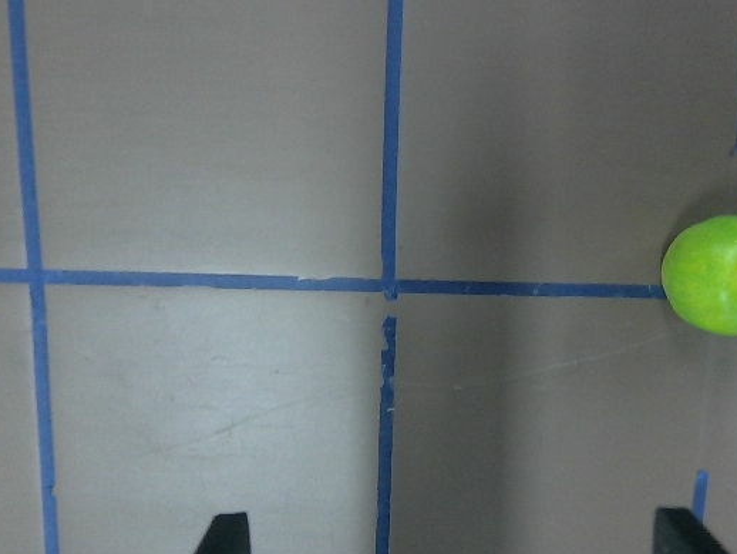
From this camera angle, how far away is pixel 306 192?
0.447 meters

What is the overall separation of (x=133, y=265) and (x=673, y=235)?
0.374 m

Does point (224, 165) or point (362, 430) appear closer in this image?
point (224, 165)

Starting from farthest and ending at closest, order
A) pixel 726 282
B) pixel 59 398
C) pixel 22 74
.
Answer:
pixel 59 398 → pixel 22 74 → pixel 726 282

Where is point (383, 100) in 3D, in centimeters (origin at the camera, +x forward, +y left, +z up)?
(43.8, -1.0, 11.7)

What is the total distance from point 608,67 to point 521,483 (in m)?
0.300

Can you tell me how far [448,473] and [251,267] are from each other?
0.678 ft

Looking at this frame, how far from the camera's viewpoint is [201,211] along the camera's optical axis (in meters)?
0.448

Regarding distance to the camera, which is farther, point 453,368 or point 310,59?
point 453,368

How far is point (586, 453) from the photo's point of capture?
1.572ft

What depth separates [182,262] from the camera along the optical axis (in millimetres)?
453

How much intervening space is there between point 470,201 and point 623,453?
220 millimetres

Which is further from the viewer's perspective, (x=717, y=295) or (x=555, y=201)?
(x=555, y=201)

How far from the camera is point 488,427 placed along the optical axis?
47.5 centimetres

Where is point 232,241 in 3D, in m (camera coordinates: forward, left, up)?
(0.451, 0.092, 0.024)

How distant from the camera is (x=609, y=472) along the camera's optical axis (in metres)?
0.482

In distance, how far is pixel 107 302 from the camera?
45.7 cm

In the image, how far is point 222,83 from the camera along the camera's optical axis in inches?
17.12

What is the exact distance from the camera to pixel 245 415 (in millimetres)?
471

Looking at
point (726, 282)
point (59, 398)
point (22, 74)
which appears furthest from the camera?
point (59, 398)

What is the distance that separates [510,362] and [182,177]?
0.259 meters

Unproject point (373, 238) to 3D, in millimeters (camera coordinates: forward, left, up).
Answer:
(452, -3, 26)

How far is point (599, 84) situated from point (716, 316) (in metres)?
0.170
